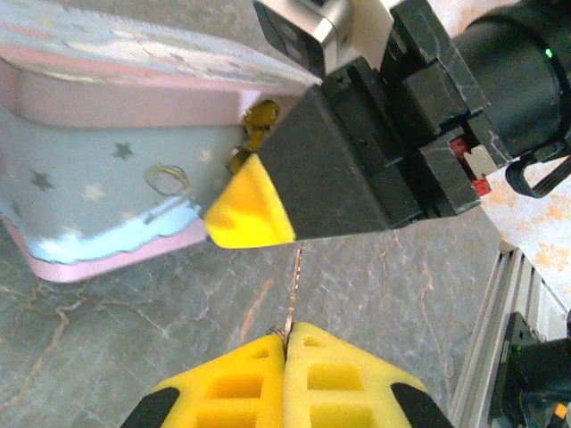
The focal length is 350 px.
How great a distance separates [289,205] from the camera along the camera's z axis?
0.127 metres

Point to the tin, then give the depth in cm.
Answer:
[97,151], 10.8 cm

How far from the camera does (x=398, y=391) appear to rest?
61 millimetres

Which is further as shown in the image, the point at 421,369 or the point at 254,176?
the point at 421,369

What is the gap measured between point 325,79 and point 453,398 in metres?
0.334

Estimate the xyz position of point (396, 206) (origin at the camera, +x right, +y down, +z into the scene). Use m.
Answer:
(0.040, -0.003, 0.121)

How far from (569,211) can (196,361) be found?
2.241 ft

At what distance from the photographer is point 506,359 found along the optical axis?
0.410 meters

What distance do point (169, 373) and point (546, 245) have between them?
0.712 m

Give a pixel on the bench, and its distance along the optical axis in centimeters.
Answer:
(134,339), 18.8 centimeters

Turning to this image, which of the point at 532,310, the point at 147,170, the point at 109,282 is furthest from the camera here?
the point at 532,310

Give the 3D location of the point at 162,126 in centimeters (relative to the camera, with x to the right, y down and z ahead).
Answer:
(-4.0, -3.0, 11.7)

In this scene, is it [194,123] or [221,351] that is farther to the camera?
[221,351]

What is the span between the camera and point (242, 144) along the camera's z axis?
0.153 meters

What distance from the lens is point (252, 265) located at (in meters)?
0.261

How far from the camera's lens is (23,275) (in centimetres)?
17.1

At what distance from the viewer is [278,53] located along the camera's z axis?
17.79 inches

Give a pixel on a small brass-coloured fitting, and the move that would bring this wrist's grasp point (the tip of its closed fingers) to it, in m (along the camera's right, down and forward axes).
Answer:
[258,117], offset (-0.011, -0.076, 0.054)

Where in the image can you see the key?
[292, 290]

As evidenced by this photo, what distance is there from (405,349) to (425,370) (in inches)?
1.11

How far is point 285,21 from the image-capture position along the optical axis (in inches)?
6.05
